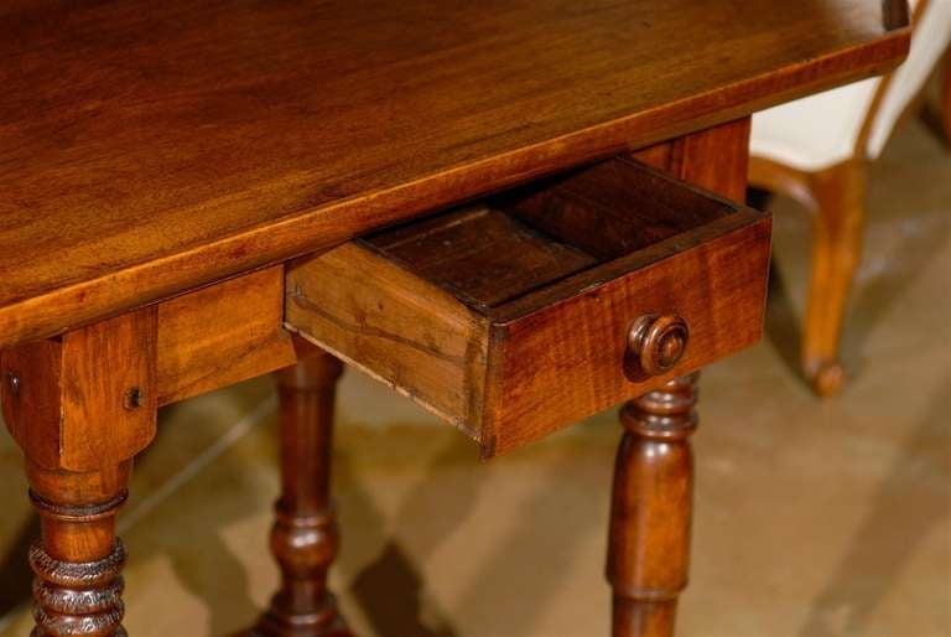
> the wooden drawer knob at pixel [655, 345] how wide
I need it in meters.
0.04 m
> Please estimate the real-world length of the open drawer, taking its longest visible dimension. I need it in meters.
0.31 m
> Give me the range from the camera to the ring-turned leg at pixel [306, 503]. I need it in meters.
2.40 m
